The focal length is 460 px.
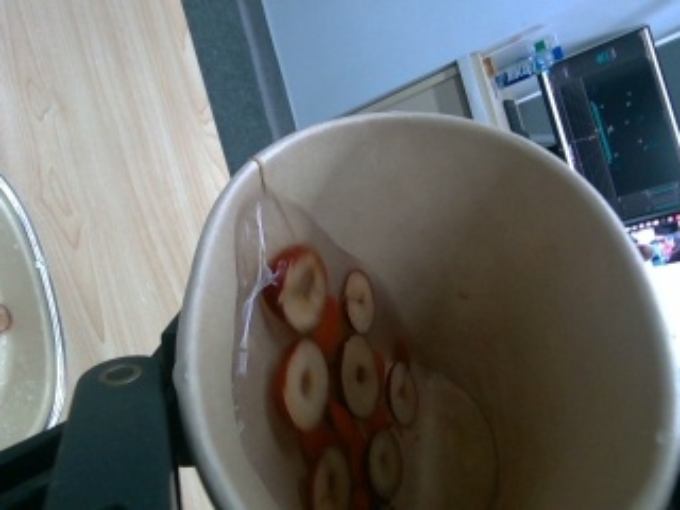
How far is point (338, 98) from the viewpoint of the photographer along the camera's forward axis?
1565 mm

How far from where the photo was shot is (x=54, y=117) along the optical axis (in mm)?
358

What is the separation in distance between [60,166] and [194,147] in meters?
0.144

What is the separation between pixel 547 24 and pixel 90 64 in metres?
1.241

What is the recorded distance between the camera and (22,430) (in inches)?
7.33

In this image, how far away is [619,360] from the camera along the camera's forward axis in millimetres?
74

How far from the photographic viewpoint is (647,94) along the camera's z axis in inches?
57.70

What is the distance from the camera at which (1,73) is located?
33.3 cm

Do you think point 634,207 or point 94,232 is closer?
point 94,232

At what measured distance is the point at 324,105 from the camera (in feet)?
5.239

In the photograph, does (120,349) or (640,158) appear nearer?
(120,349)

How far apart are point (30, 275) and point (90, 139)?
0.712 feet

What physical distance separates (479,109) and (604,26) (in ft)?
1.544

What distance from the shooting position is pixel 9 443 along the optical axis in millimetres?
185

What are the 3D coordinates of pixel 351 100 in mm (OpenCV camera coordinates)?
(40, -515, 1542)

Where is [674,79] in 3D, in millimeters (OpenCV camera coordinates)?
(1212, -635, 1617)

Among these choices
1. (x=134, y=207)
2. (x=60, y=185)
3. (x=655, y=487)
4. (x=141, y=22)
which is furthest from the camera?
(x=141, y=22)

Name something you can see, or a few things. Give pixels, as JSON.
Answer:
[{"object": "cup", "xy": [502, 266]}]
